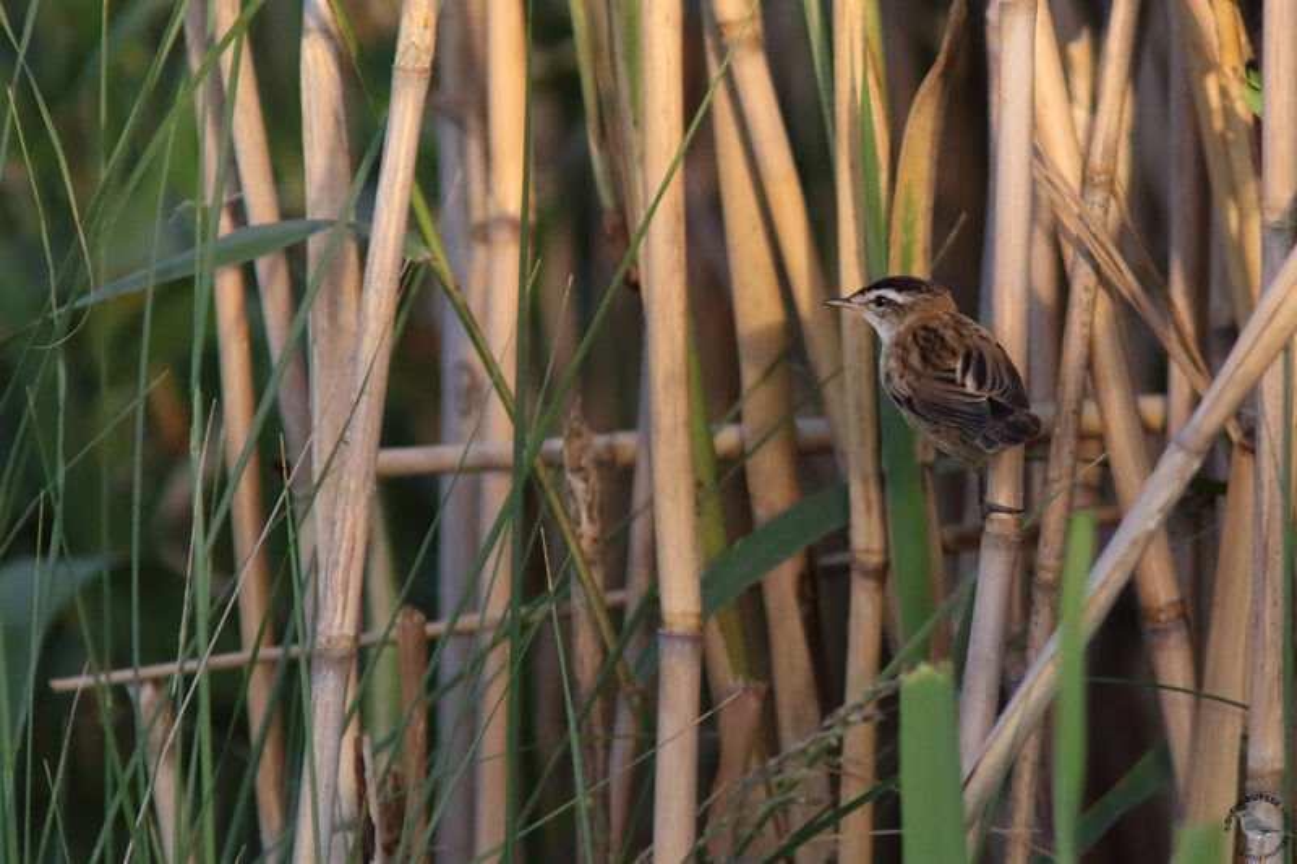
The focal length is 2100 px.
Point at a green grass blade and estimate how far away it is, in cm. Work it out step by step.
Position in the image: (931, 769)
Edge pixels: (926, 663), (933, 861)
Span in pixels = sqrt((933 - 926)^2 + (861 - 663)^2) = 198 px
Real span: about 7.2 cm
Distance = focal length * real span / span in pixels = 2100 * 7.2 / 198 = 76.4 cm
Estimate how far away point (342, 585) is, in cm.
110.2
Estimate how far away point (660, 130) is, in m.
1.148
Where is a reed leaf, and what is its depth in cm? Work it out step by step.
Position in the image: (1070, 689)
Edge pixels: (1064, 861), (1083, 511)
Span in pixels = sqrt((1083 - 1064)^2 + (861 - 511)^2) = 351 px
Real span: about 12.6 cm
Distance = focal length * real span / span in pixels = 2100 * 12.6 / 351 = 75.4 cm
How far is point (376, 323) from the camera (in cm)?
110.2
